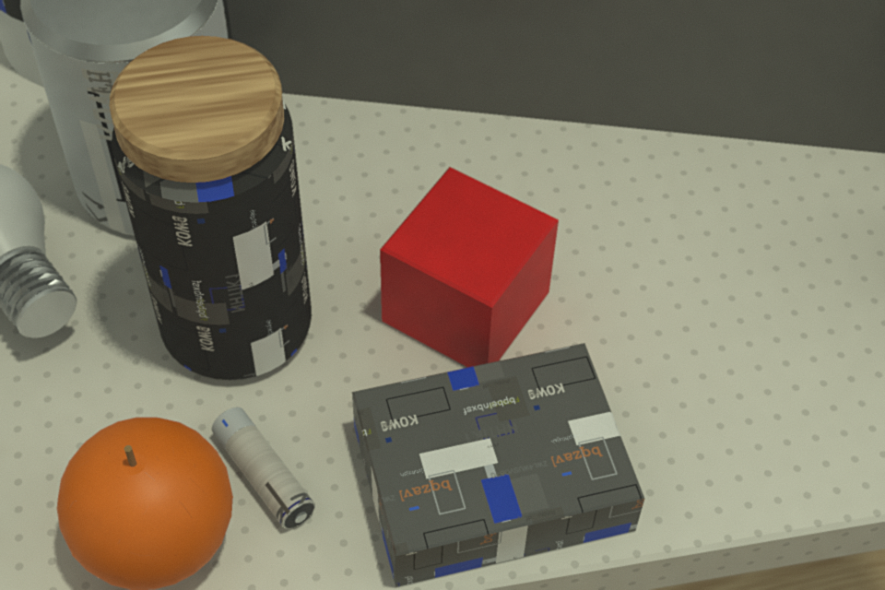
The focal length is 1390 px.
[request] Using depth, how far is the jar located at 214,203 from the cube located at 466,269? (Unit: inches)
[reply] They're about 4.2in apart.
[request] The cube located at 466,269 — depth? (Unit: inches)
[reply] Roughly 20.4in from the viewpoint.
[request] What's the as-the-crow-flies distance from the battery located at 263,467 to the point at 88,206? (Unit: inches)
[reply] About 5.9in, straight-line.
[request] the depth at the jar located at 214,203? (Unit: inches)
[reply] About 17.9in.
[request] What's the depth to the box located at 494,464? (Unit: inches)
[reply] The box located at 494,464 sits about 19.5in away.
